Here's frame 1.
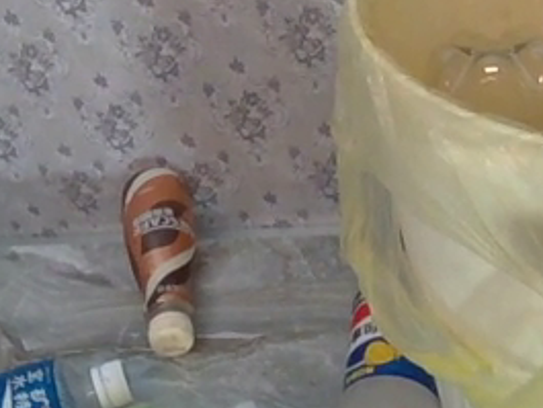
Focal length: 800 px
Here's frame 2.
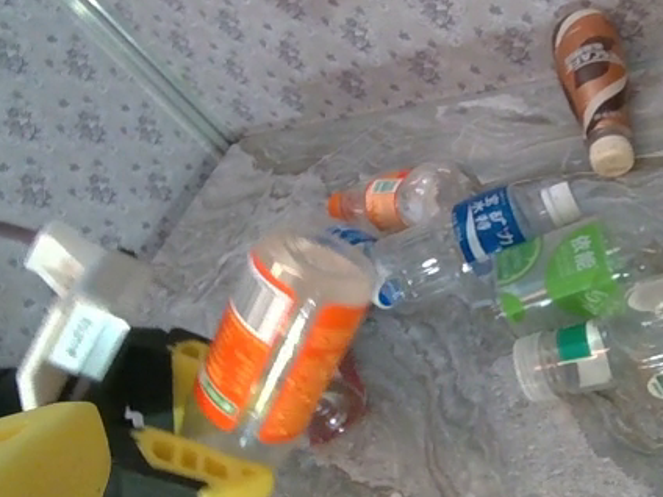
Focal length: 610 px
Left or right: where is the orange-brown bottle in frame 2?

Right

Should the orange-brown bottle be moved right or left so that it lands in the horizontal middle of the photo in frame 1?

Right

